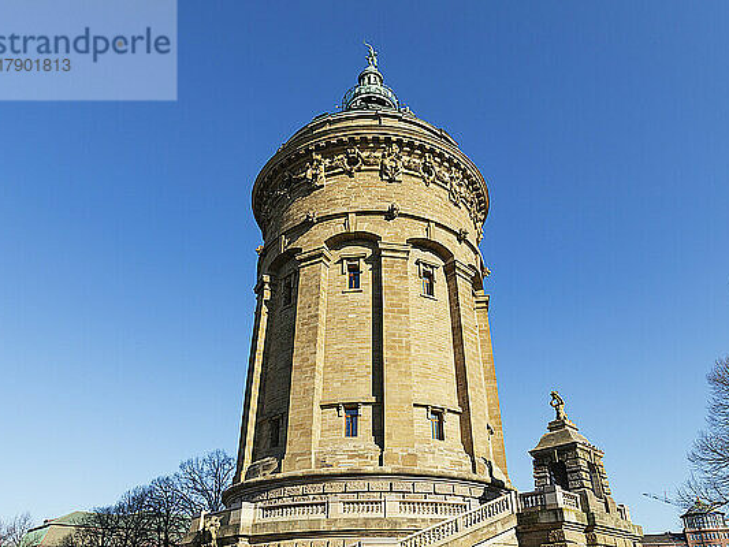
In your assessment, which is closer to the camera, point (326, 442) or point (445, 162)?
point (326, 442)

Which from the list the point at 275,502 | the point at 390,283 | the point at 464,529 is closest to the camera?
the point at 464,529

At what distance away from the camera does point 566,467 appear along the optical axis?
840 inches

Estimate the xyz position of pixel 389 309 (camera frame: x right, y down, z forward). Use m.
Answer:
(1.08, 1.58, 24.09)

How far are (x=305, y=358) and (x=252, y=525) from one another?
6.88m

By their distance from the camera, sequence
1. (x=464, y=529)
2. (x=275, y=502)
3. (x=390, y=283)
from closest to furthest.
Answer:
(x=464, y=529) < (x=275, y=502) < (x=390, y=283)

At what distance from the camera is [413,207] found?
88.1ft

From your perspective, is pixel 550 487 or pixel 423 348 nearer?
pixel 550 487

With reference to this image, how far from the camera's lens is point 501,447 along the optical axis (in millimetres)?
25845

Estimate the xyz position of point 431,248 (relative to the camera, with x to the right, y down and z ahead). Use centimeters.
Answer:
(329, -125, 2702)

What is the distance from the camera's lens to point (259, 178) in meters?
31.0

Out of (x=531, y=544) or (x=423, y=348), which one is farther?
(x=423, y=348)

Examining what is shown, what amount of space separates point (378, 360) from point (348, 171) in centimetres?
976

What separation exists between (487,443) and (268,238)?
1527 cm

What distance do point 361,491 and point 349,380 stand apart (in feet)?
15.2

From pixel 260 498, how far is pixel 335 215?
12838mm

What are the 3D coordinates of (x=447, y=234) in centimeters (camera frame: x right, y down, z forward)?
(420, -196, 2766)

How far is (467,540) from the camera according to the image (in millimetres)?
15917

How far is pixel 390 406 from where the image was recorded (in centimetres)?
2189

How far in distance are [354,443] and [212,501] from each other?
113 ft

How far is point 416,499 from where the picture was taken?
64.9 ft

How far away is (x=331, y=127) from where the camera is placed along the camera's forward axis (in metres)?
28.3

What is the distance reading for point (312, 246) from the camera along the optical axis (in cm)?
2648
